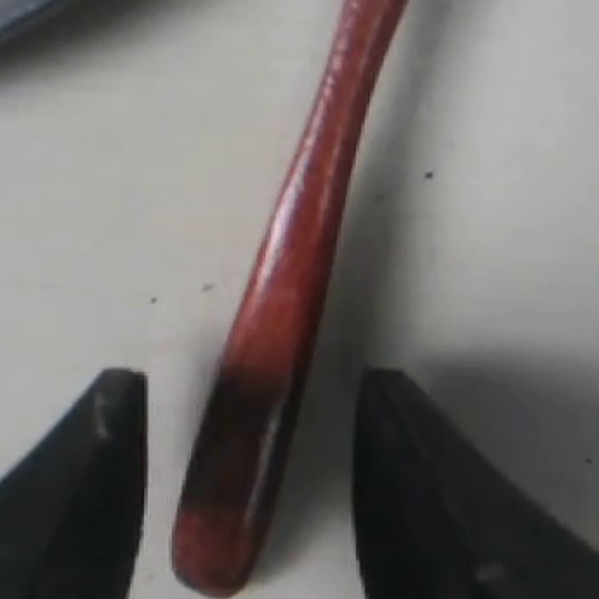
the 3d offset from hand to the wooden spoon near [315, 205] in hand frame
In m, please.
0.008 m right, 0.030 m up and 0.009 m forward in the gripper frame.
